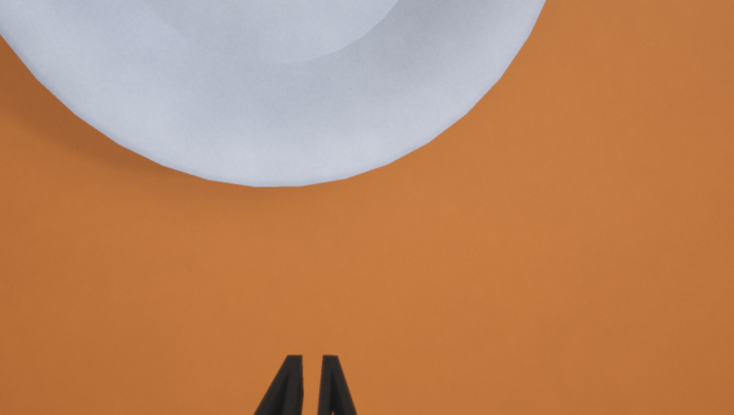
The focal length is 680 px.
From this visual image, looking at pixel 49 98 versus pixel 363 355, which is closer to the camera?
pixel 49 98

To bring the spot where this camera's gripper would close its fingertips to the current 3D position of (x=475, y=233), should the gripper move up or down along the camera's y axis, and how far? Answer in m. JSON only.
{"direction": "up", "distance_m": 0.025}

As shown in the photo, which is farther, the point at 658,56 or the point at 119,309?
the point at 119,309

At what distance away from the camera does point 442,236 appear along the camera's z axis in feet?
0.92

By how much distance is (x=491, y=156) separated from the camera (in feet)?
0.87

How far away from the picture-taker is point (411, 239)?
0.28 meters

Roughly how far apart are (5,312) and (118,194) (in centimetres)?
7.9

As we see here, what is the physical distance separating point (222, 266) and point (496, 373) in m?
0.14

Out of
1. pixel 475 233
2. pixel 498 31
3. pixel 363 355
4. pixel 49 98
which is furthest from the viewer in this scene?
pixel 363 355

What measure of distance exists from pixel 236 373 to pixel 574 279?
15.6 centimetres

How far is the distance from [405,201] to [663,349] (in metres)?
0.14

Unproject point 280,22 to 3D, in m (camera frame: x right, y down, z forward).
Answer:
(-0.030, -0.064, 0.236)

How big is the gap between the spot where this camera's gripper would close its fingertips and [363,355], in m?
0.17

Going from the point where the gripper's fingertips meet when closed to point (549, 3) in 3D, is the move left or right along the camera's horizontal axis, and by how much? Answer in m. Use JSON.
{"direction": "right", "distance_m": 0.076}

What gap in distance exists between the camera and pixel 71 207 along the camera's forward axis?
0.27 metres

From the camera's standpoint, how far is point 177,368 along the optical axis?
308 millimetres

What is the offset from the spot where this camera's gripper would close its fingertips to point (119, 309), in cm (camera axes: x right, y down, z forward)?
(-9.5, 0.8, 14.7)

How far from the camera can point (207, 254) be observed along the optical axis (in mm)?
282

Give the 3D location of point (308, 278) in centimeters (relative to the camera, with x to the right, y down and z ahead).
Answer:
(-2.5, 3.0, 28.9)

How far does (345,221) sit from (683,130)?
0.14 metres

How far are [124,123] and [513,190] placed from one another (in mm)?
149

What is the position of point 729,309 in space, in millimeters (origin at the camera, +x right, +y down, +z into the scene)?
(161, 46, 304)

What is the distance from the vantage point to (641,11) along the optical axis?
243mm

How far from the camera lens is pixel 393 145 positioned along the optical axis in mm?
242

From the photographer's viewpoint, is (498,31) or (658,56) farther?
(658,56)

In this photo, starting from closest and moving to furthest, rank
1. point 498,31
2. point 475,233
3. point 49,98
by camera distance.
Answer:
point 498,31
point 49,98
point 475,233

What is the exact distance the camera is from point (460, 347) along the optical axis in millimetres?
308
